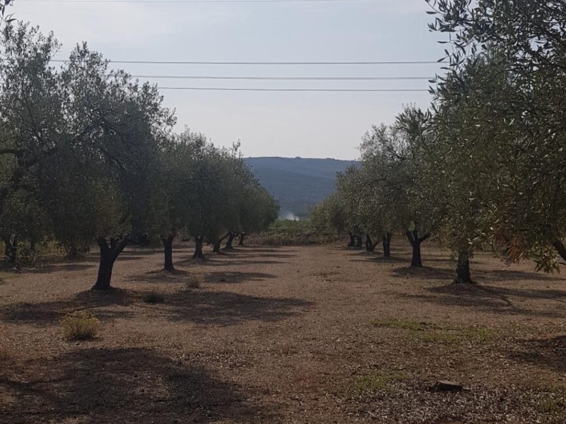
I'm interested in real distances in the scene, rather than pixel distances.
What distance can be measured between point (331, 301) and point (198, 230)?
51.3 ft

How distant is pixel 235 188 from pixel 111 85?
74.7ft

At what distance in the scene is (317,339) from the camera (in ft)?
52.8

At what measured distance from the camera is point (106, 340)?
16.0 metres

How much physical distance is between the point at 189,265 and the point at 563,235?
4058cm

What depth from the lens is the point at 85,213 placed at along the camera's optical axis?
14.1m

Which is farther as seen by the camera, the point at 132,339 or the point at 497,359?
the point at 132,339

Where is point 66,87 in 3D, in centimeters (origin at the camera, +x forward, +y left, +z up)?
(1624, 530, 304)

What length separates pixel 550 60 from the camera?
8775 millimetres

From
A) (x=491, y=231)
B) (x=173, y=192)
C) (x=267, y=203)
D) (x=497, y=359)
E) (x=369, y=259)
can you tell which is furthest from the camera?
(x=267, y=203)

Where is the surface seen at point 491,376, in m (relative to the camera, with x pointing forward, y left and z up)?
(12.07, -3.73, -2.96)

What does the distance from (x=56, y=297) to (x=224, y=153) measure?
70.1 feet

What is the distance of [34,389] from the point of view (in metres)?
10.9

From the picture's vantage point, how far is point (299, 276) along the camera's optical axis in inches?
1490

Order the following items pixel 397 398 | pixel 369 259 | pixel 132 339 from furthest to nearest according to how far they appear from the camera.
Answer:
pixel 369 259 → pixel 132 339 → pixel 397 398

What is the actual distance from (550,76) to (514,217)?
2159 mm

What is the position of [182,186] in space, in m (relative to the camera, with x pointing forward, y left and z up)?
(37.24, 5.62, 1.44)

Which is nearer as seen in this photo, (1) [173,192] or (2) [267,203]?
(1) [173,192]

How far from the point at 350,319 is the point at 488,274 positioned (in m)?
23.3

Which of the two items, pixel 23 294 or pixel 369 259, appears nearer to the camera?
pixel 23 294

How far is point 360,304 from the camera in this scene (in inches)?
947

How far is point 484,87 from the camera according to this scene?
939 cm

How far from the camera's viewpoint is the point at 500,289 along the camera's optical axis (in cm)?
3123
